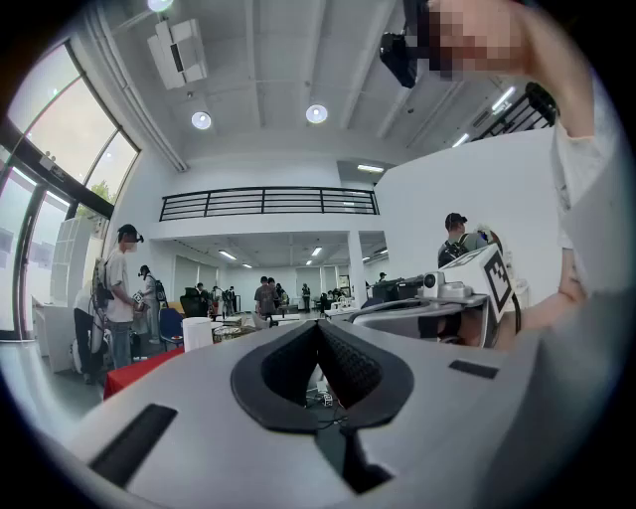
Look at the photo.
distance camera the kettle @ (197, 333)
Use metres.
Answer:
0.496 metres.
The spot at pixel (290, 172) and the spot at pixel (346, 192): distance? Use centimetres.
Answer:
159.4 centimetres.
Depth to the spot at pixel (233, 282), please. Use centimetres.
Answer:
566.7 centimetres.
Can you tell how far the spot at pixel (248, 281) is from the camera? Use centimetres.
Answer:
579.3 centimetres.
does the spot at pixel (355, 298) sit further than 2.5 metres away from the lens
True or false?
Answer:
True.
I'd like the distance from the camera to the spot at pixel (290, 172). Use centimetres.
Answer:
371.2 centimetres.
